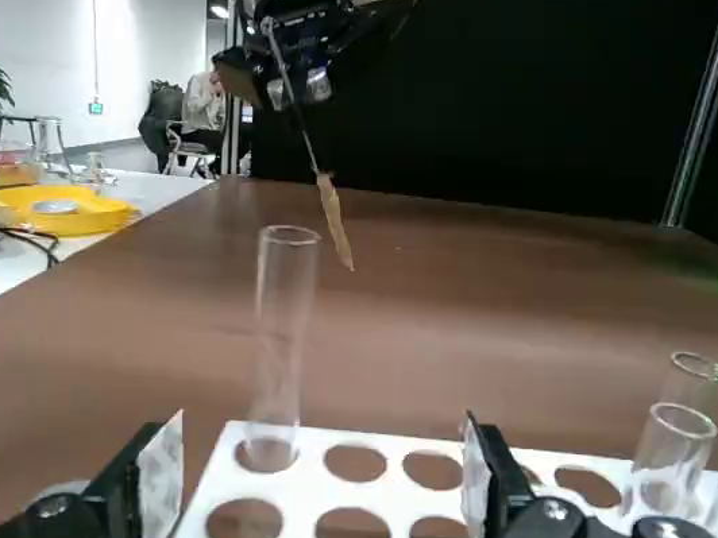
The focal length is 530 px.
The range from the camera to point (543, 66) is 127.0 cm.
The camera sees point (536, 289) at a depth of 72.3 cm.
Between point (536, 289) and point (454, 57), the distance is 77.5 cm.
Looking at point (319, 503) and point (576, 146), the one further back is point (576, 146).
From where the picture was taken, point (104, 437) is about 32.8 cm away.
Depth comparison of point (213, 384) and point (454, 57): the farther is point (454, 57).
